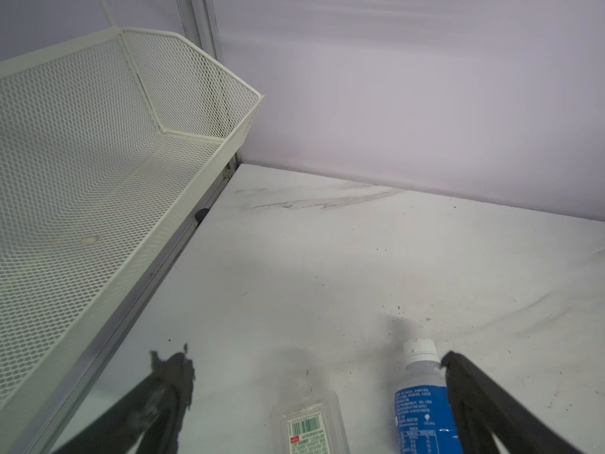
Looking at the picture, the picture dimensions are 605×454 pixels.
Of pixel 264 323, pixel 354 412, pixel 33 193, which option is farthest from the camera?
pixel 264 323

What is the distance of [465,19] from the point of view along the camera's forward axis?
29.0 centimetres

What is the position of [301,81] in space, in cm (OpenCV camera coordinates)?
(-0.1, -21.0, 39.2)

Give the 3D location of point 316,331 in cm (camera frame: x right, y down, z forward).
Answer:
(1.7, 11.0, 28.8)

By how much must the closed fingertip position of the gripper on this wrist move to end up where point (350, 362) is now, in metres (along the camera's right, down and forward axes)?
(0.044, 0.084, 0.170)

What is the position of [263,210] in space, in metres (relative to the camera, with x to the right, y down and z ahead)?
(-0.061, -0.025, 0.414)

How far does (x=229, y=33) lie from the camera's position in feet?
1.227

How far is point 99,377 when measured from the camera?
0.893 feet

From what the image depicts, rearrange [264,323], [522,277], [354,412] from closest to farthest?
1. [354,412]
2. [264,323]
3. [522,277]

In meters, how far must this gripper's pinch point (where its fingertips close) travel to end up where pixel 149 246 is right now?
0.119

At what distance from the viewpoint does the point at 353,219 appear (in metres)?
0.395

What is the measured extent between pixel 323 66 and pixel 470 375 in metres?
0.392

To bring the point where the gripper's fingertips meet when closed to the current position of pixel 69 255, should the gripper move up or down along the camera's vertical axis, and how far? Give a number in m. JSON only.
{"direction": "up", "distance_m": 0.029}

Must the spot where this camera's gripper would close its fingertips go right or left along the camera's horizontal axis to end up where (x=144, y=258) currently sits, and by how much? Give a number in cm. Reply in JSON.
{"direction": "left", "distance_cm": 10.0}

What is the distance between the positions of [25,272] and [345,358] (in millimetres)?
271

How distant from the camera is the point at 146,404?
0.247 ft

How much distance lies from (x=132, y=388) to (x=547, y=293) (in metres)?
0.487

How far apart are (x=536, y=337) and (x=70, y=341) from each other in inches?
16.15

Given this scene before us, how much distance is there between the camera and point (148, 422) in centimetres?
7.6

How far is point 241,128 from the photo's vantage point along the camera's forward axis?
217mm

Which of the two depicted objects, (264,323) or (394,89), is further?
(394,89)

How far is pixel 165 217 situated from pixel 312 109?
1.100 feet

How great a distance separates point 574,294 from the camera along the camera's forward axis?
0.303 meters

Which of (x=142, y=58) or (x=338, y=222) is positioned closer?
(x=142, y=58)

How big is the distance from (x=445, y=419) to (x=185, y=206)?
0.236m

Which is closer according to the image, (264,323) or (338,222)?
(264,323)

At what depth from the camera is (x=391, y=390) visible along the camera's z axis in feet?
0.813
